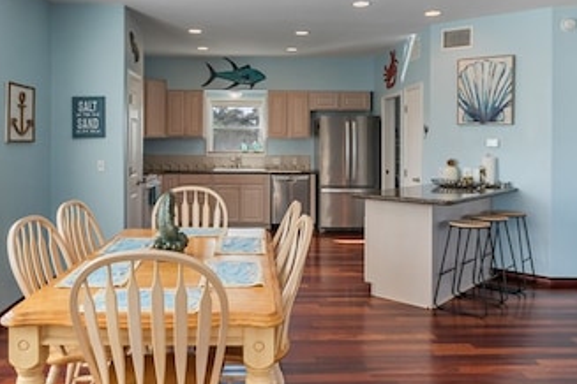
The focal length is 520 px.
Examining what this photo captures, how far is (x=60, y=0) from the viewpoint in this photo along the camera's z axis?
419cm

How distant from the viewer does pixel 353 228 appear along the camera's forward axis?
757 centimetres

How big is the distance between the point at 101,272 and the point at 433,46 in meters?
4.45

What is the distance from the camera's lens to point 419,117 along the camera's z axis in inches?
237

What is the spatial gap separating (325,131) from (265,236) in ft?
15.2

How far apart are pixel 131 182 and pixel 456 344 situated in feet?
9.93

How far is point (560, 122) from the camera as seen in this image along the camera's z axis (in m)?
4.85

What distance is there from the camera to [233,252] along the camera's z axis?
8.66ft

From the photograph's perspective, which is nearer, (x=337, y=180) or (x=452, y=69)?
(x=452, y=69)

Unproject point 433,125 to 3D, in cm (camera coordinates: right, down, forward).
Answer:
(153, -73, 560)

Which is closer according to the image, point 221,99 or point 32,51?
point 32,51

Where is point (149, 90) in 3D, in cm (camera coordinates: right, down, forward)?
(-201, -147, 715)

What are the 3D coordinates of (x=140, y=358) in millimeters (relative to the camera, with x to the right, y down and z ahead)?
(-475, 521, 1664)

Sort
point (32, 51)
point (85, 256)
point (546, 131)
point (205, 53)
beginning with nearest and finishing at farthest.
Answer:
point (85, 256)
point (32, 51)
point (546, 131)
point (205, 53)

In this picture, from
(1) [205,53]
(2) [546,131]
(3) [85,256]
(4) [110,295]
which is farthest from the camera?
(1) [205,53]

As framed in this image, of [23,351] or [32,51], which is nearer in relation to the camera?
[23,351]

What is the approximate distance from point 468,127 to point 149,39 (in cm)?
382

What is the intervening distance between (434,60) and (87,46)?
11.6 ft

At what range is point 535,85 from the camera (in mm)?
4897

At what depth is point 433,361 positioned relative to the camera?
3.24m

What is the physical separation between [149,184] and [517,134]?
12.4 ft

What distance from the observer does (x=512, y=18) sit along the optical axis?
494 centimetres

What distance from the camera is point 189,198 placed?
7222 millimetres
